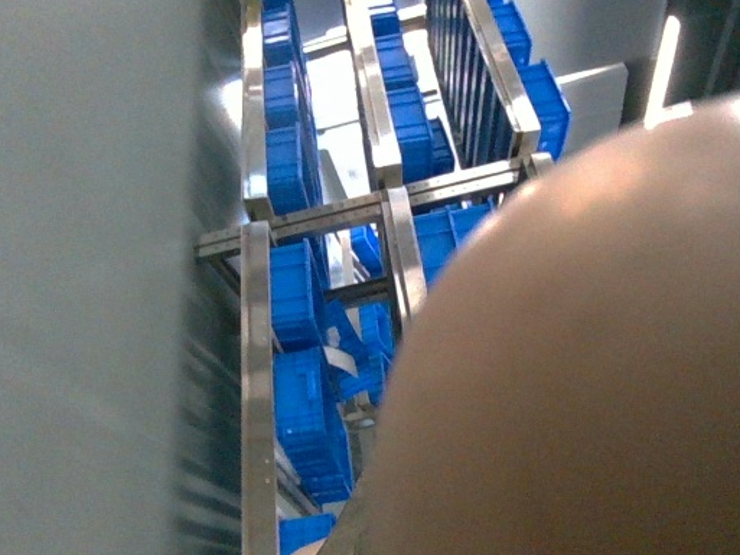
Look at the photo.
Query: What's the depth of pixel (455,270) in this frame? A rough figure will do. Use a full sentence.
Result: The camera sees pixel (455,270) at a depth of 7 centimeters.
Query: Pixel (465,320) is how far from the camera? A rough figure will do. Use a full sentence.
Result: The z-distance from the camera to pixel (465,320) is 7 centimeters.
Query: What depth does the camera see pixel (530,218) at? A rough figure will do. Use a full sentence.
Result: From where the picture was taken, pixel (530,218) is about 7 centimeters away.
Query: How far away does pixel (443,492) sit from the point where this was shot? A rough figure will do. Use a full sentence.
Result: Pixel (443,492) appears at a camera distance of 6 centimeters.
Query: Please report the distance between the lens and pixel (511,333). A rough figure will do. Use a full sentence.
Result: The range from the camera to pixel (511,333) is 6 centimeters.
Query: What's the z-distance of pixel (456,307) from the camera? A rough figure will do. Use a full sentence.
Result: Pixel (456,307) appears at a camera distance of 7 centimeters.
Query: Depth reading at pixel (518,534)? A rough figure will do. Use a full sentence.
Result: The camera depth at pixel (518,534) is 5 centimeters.
